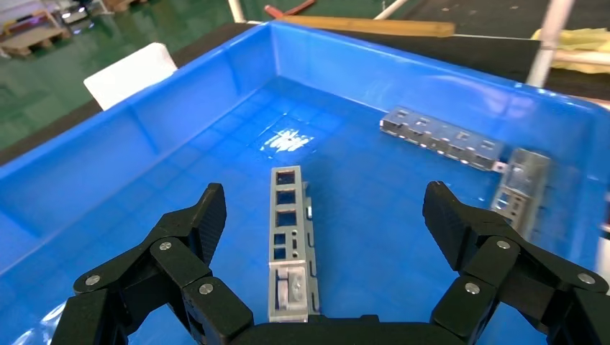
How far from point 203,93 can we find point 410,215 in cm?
24.7

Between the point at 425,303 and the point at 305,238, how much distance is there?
9.8cm

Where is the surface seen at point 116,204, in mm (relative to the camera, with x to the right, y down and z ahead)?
(-181, 27, 297)

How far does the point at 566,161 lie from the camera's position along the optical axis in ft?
0.814

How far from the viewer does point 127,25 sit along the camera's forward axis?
4020 millimetres

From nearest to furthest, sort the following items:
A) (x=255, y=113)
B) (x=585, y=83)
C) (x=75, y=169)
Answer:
(x=75, y=169) < (x=255, y=113) < (x=585, y=83)

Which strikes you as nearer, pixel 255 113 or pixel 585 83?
pixel 255 113

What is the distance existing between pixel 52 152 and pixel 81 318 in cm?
23.7

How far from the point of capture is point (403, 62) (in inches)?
11.98

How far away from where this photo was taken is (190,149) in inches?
13.34

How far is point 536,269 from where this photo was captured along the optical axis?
0.329 ft

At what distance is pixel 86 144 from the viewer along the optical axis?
0.885ft

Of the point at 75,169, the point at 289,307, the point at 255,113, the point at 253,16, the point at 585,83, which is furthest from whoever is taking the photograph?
the point at 253,16

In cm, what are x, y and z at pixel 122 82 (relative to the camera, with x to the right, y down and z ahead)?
(-24.3, -12.5, 41.2)

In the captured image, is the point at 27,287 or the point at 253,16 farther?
the point at 253,16

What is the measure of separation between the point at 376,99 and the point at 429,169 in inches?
4.01

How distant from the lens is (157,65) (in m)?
0.424

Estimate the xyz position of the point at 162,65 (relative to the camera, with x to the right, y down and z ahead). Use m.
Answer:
(-0.195, -0.152, 0.423)

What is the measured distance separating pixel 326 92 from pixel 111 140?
0.782ft

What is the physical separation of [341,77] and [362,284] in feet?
0.759

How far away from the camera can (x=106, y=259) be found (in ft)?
0.856

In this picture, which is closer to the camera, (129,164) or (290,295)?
(290,295)

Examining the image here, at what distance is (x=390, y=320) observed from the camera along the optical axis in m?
0.220
